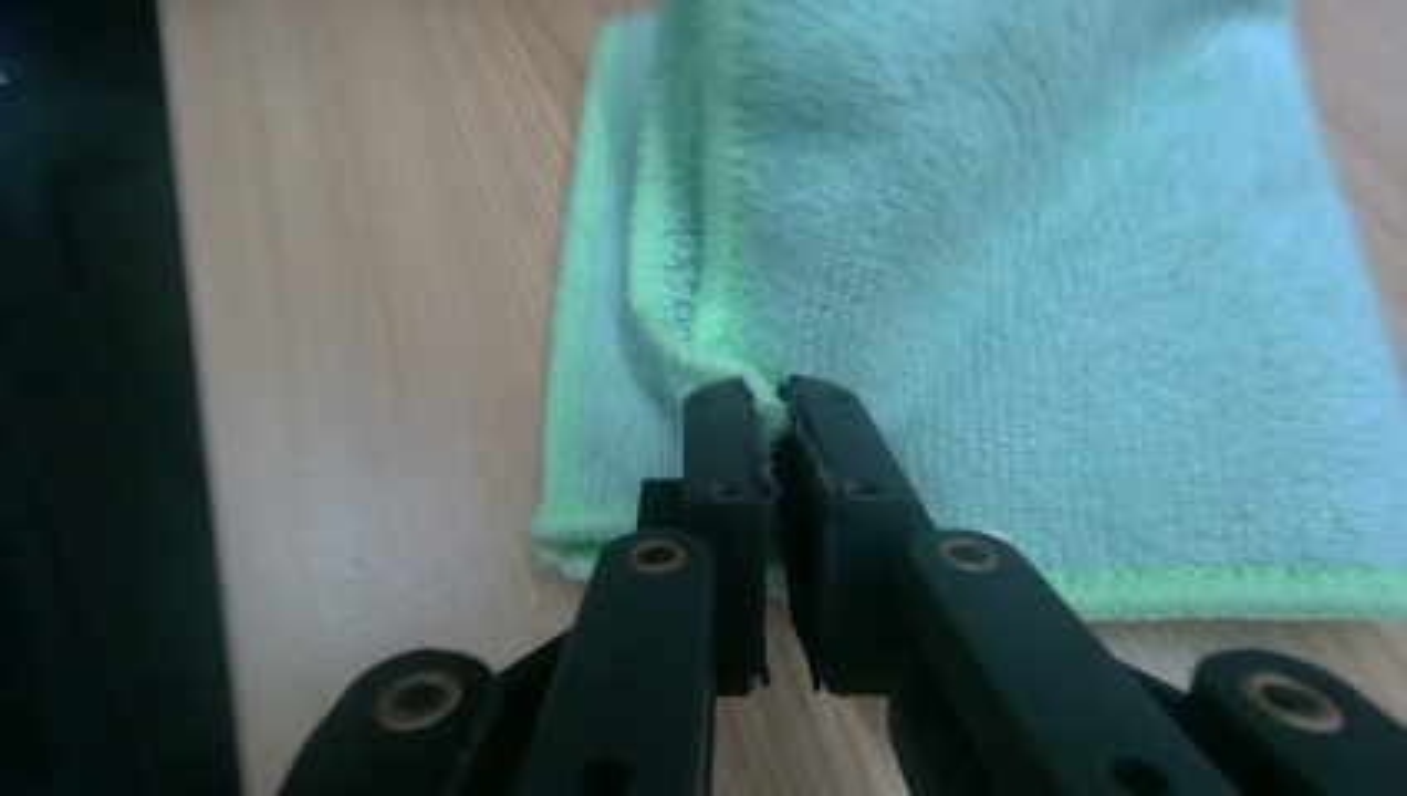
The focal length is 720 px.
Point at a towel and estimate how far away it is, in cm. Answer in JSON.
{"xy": [973, 207], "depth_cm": 12.5}
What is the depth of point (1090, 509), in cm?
9.5
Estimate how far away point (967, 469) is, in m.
0.10
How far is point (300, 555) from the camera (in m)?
0.12
